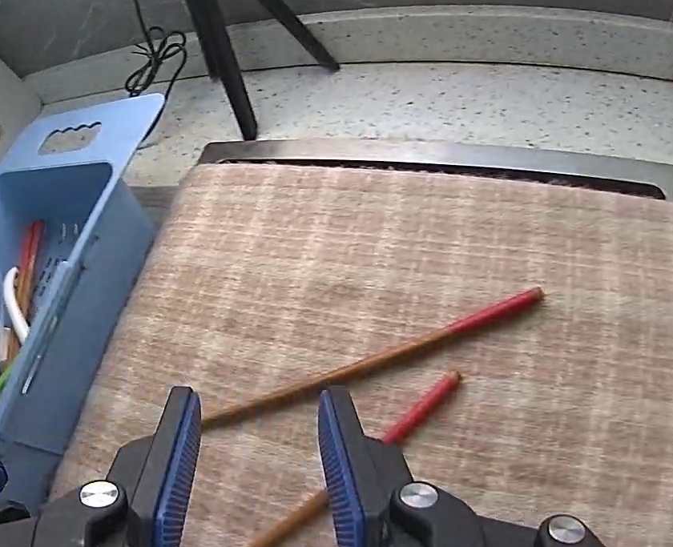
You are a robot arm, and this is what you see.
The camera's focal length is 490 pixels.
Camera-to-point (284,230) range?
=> 28.0 cm
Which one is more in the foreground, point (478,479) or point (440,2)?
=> point (478,479)
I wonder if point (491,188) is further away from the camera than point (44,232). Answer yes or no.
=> no
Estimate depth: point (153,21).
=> 41.2 cm
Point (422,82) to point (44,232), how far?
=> 34.3 cm
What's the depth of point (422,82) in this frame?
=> 36.8 cm
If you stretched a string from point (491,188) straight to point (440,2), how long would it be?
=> 18.1 cm
